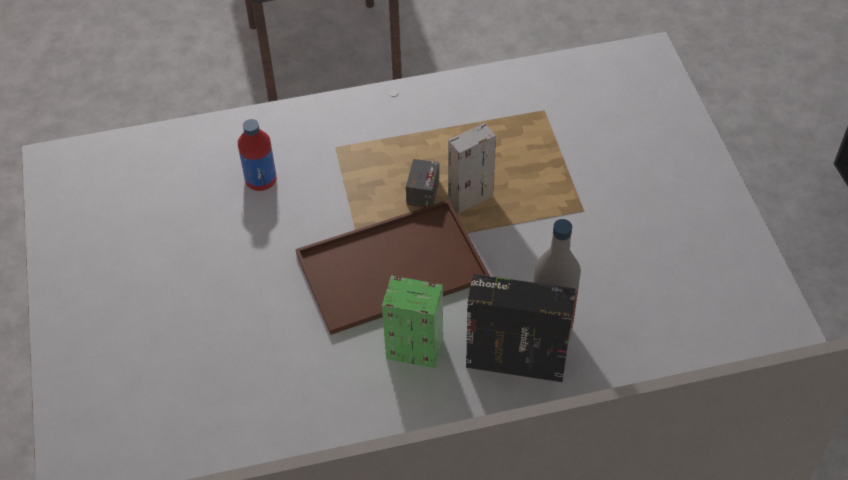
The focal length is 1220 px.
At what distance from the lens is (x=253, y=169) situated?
7.599 ft

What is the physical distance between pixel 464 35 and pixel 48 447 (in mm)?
2198

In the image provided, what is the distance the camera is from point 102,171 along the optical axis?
94.63 inches

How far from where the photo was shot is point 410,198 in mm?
2318

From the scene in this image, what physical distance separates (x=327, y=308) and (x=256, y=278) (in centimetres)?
15.2

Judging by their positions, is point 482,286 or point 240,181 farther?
point 240,181

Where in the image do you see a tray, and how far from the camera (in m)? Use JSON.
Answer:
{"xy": [382, 253], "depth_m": 2.263}

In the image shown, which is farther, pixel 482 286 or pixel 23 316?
pixel 23 316

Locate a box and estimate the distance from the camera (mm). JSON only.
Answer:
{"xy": [413, 321], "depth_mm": 2012}

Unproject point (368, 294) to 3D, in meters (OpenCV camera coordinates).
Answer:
(-0.100, 0.099, 2.206)

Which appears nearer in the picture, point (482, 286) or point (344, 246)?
point (482, 286)

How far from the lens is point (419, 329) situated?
2.03 metres

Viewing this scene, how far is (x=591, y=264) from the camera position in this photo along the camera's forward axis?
7.367 feet

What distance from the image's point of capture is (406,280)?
202.7 cm

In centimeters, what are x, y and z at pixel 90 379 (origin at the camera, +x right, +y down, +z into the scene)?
(-57.7, 24.2, 211.2)

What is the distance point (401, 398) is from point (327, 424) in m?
0.13

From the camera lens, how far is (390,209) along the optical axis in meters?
2.33

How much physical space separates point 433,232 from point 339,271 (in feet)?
0.64

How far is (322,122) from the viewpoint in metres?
2.48
